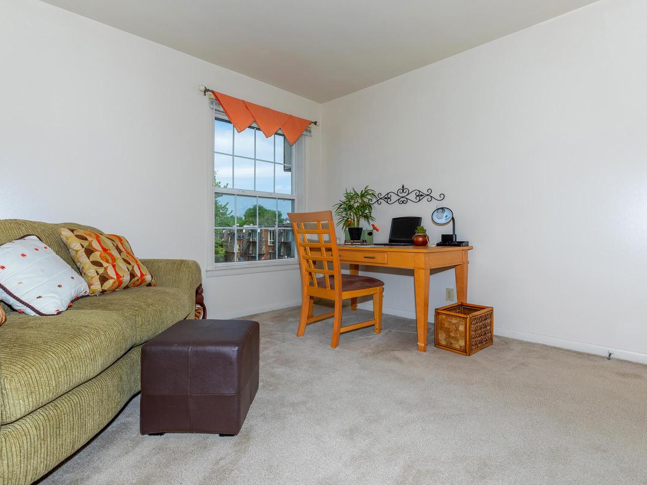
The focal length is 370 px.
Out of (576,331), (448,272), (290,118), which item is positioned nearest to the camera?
(576,331)

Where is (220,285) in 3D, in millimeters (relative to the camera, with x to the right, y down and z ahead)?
(-928, 385, 3321)

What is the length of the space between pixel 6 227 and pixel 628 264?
11.5 feet

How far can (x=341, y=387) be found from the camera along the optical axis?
1.88 meters

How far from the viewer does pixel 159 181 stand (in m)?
2.95

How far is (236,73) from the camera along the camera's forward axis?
134 inches

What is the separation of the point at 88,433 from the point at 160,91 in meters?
2.55

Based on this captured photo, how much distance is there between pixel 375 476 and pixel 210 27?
9.58 ft

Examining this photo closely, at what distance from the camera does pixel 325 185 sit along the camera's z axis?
13.6 ft

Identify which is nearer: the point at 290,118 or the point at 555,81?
the point at 555,81

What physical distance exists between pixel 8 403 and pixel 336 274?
178 cm

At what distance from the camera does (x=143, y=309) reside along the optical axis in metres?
1.72

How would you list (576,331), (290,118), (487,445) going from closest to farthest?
1. (487,445)
2. (576,331)
3. (290,118)

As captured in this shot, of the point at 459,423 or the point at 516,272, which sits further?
the point at 516,272

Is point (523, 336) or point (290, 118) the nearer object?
point (523, 336)

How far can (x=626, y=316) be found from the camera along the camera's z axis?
223cm

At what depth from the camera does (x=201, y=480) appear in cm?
118

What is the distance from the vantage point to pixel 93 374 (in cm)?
128

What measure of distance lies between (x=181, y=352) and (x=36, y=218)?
1.70m

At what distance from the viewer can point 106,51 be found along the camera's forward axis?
105 inches

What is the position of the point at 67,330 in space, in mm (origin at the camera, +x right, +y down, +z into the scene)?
(-878, 303, 1279)

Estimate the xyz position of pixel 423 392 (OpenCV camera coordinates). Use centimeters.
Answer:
(50, 75, 180)

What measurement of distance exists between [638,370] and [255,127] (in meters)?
3.48
